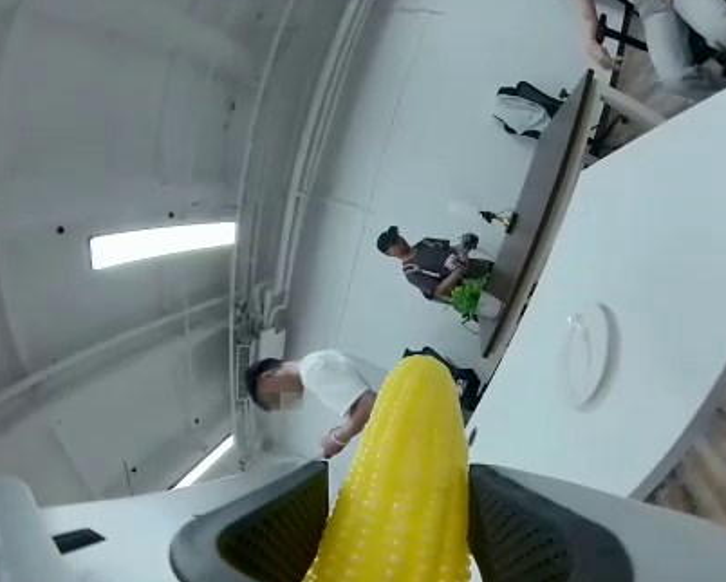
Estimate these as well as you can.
Tell me how far into the scene point (542, 441) sits, measured from the camera.
(1) 1.1ft (2) 1.9ft (3) 5.6ft (4) 3.2ft
=> (1)
is point (289, 346) closer than 6ft to the camera
(1) No (2) Yes
=> (1)
From where this photo was taken, how far away is the plate near (587, 353)?
(1) 8.2ft (2) 1.0ft (3) 4.1ft (4) 2.0ft
=> (2)
Need depth of point (591, 441) from the camera.
(1) 0.7ft (2) 1.1ft
=> (1)
I'd like the distance from the camera to point (338, 337).
(1) 12.8ft (2) 6.9ft (3) 3.7ft
=> (1)
Depth of point (224, 149) from the viewer?
(1) 15.1ft (2) 10.1ft
=> (2)
How far is point (351, 273) from where the picture was taken?
(1) 5.7ft (2) 1.4ft (3) 2.8ft (4) 11.8ft
=> (4)
Determine whether point (378, 255) is positioned at a distance of less than 20ft from the camera.
(1) Yes (2) No
=> (1)
